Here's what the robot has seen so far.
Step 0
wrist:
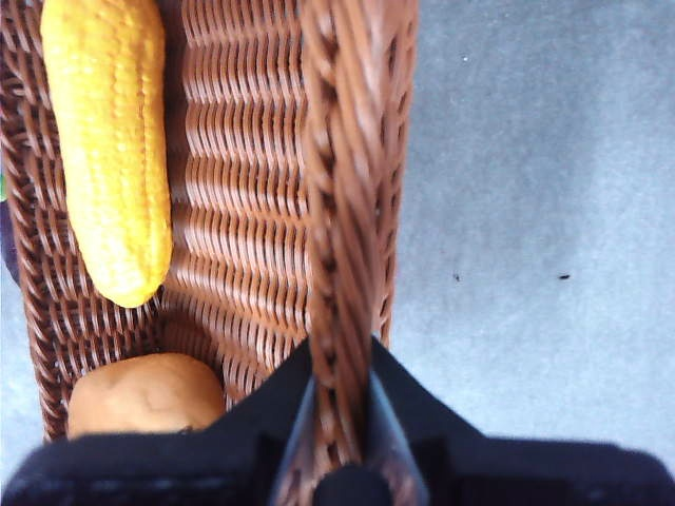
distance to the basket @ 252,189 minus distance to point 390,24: 8.9 cm.
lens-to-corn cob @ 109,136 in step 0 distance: 18.3 cm.
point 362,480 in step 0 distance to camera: 7.0 cm.
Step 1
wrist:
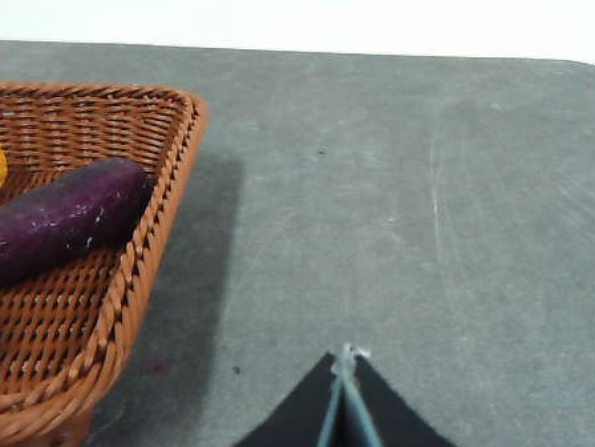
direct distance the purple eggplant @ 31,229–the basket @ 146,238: 7.4 cm.
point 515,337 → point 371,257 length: 9.9 cm.
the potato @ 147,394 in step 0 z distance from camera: 20.1 cm.
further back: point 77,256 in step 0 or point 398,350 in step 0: Point 398,350 in step 0.
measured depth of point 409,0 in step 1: 69.4 cm.
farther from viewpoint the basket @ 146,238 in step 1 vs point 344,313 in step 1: Point 344,313 in step 1.
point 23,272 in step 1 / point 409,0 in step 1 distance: 54.8 cm.
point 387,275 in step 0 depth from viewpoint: 13.7 cm.
